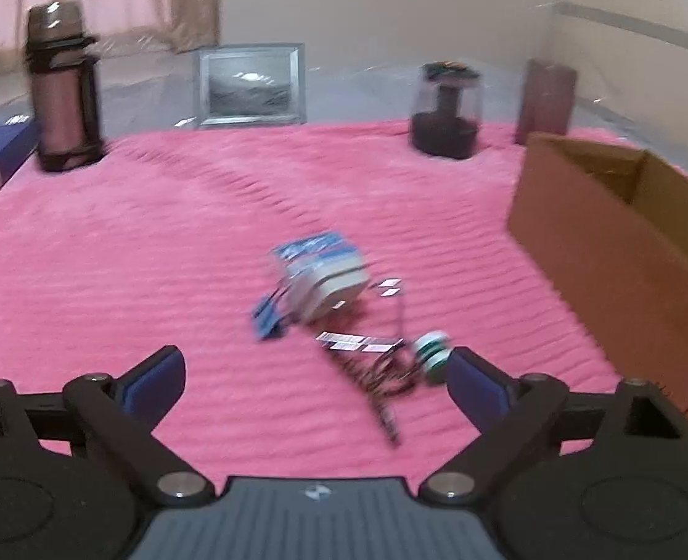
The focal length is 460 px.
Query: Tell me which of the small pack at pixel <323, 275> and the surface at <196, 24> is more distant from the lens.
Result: the surface at <196, 24>
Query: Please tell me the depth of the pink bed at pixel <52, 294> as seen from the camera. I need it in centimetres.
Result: 40 cm
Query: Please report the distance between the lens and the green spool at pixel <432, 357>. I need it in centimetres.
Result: 35 cm
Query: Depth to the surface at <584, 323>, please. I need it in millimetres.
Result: 404 mm
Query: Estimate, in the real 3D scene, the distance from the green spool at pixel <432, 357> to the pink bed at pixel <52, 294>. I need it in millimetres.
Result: 369 mm
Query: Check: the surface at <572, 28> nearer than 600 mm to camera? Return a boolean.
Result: false
